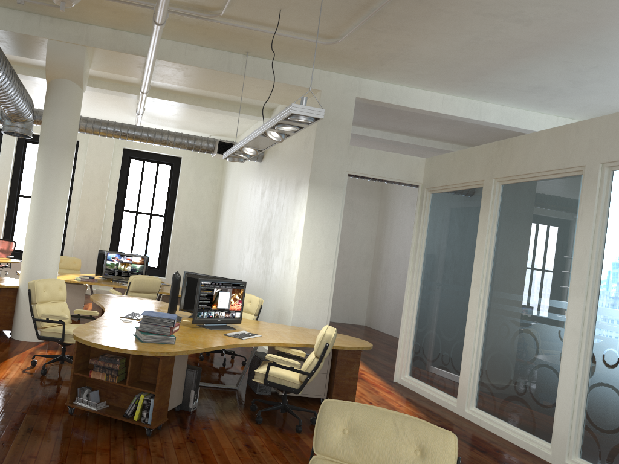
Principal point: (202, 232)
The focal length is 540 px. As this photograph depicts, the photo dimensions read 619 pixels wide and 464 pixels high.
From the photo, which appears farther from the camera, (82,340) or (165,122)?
(165,122)

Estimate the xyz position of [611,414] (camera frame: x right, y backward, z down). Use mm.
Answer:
(3639, -4769, 1627)

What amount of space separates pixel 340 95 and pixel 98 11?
3.62 m

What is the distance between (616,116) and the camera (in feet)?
16.5

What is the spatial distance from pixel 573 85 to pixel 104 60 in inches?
255

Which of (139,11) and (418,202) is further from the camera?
(418,202)

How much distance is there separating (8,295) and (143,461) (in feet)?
14.2

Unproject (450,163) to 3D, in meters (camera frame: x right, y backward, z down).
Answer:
(3.47, -7.51, -0.96)

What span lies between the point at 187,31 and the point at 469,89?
13.8 ft

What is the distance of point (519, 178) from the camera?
6194 mm

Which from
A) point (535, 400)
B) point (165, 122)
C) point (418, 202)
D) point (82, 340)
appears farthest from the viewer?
point (165, 122)

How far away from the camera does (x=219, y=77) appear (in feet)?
25.8

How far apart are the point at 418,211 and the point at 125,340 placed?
539cm

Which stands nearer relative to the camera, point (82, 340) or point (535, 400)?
point (82, 340)

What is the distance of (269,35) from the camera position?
690 centimetres

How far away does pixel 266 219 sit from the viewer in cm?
976

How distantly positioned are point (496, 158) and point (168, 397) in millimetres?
4933

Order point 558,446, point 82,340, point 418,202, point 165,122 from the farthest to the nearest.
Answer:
point 165,122
point 418,202
point 558,446
point 82,340

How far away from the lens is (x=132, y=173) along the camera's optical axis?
21.8 metres

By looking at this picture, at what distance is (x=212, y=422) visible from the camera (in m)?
5.07

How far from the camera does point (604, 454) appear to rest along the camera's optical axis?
15.7 ft

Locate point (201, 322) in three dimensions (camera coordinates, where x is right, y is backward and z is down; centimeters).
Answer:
(-1, -591, 100)

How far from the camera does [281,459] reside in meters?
4.39
